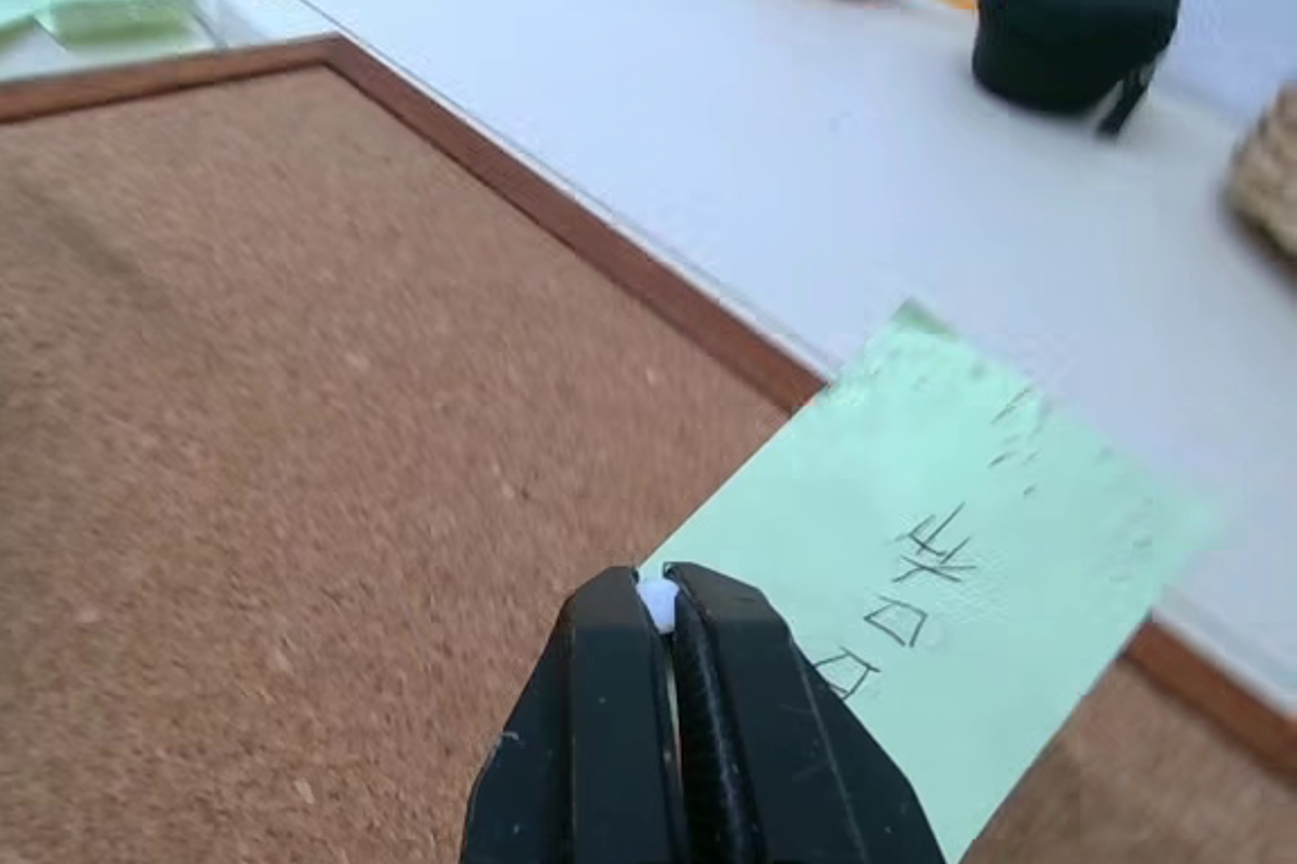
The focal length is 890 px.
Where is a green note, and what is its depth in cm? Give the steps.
Pixel: (953, 547)
Edges: (796, 418), (1084, 691)
Apparent span = √((1084 - 796)² + (691 - 418)²) = 397 px
Physical span ≈ 5.7 cm
Distance from the camera = focal length · physical span / apparent span = 890 · 5.7 / 397 = 12.8 cm
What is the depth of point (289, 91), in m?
0.30
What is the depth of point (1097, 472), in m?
0.13
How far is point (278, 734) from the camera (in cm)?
15.0
